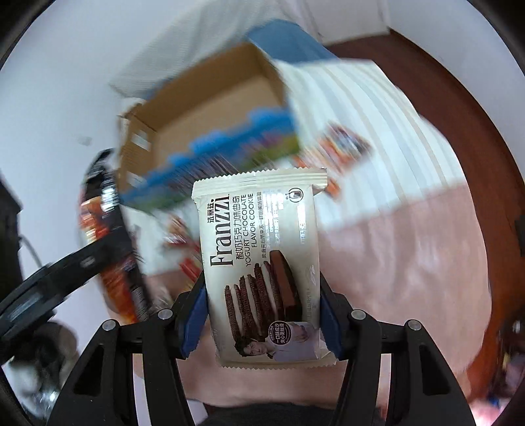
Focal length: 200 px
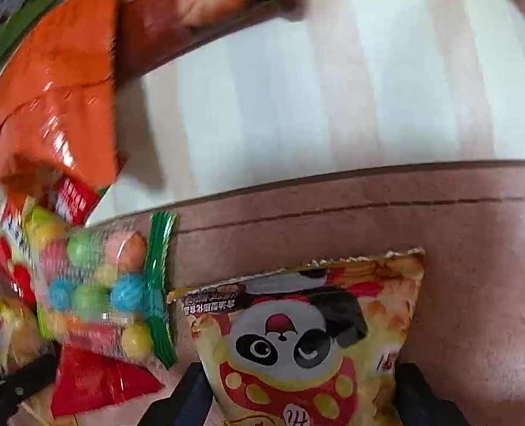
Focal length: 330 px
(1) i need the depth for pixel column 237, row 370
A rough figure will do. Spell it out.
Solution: Ninety-one millimetres
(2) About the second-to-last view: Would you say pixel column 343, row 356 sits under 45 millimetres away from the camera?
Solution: No
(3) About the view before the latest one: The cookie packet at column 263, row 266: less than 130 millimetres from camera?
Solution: Yes
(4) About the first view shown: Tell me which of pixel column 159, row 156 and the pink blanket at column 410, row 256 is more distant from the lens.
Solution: Pixel column 159, row 156
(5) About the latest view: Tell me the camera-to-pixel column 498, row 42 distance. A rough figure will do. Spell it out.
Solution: Seventy-four millimetres
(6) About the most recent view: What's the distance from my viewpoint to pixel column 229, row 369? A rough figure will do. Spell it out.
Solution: Ninety-two millimetres
